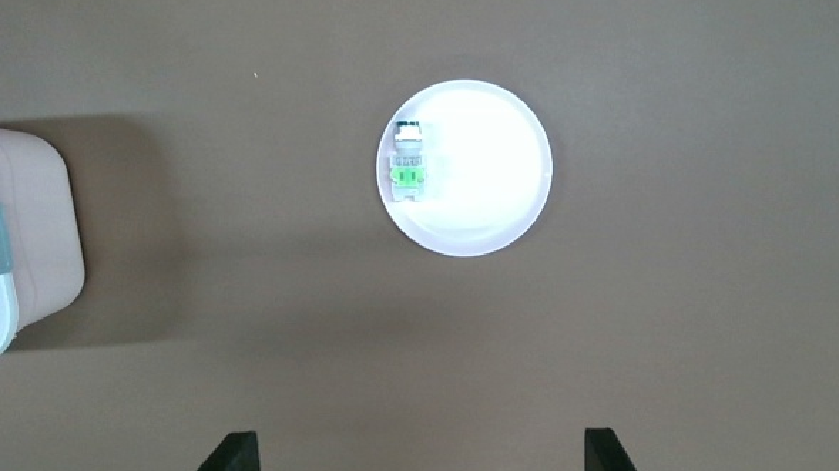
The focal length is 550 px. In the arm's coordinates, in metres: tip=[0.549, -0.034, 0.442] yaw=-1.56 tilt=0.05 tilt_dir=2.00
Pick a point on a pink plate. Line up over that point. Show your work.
Pink plate: at (485, 172)
Going straight down, the gripper lands at: (462, 240)
Offset right in the image ≈ 0.025 m
Offset up in the image ≈ 0.073 m
Image right, in the arm's axes = (cos(yaw), sin(yaw)) = (cos(-1.56), sin(-1.56)) = (0.011, -1.000)
Image up, in the arm's axes = (-sin(yaw), cos(yaw)) = (1.000, 0.011)
Move = offset right × image right + offset up × image up = 0.025 × (0.011, -1.000) + 0.073 × (1.000, 0.011) = (0.073, -0.024) m
New position = tip + move = (0.549, -0.034) + (0.073, -0.024) = (0.622, -0.058) m
Distance to move = √(0.073² + (-0.024)²) = 0.077 m
Lined up before the move (within 0.02 m)? 0.077 ≥ 0.02, so no
